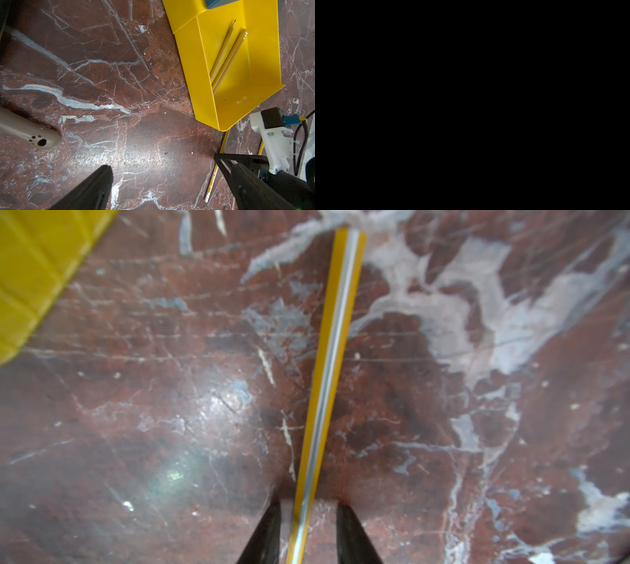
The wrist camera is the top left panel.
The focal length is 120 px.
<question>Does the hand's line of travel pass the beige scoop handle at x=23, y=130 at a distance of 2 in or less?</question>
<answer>no</answer>
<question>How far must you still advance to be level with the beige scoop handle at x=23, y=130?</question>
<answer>approx. 4 cm</answer>
